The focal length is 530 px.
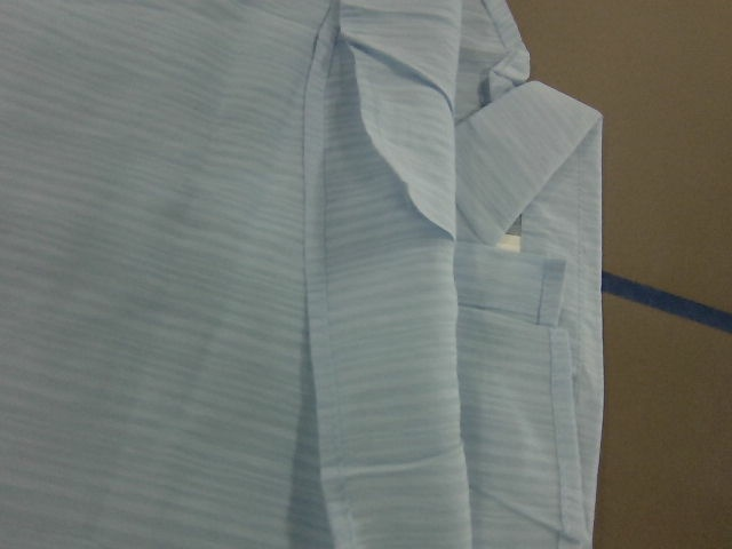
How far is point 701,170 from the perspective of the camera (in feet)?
0.91

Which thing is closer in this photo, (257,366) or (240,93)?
(257,366)

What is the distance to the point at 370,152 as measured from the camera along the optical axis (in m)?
0.23

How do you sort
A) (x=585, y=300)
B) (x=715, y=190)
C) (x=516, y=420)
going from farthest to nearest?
(x=715, y=190), (x=585, y=300), (x=516, y=420)

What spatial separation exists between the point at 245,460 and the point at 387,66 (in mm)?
177

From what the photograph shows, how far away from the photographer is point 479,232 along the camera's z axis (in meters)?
0.23

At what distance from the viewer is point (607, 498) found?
0.21 metres

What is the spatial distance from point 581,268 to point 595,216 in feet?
0.10

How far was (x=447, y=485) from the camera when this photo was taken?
0.18m

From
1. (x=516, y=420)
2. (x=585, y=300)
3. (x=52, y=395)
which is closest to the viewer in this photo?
(x=52, y=395)

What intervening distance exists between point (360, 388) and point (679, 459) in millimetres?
141

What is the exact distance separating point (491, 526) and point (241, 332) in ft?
0.38

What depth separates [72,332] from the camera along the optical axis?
182 mm

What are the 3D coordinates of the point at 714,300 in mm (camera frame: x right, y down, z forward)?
(165, 13, 251)

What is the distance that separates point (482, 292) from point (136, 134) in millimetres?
152

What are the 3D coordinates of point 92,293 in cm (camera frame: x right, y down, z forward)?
(-9.7, 0.7, 18.7)

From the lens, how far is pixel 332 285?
0.671 feet

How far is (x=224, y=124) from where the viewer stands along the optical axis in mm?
218

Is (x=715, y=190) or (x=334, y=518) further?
(x=715, y=190)

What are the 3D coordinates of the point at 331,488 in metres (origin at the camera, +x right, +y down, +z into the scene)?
(-0.013, 0.075, 0.183)

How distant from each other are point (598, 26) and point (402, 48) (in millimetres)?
128

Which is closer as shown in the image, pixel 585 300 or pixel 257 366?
pixel 257 366

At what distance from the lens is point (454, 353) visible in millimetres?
197
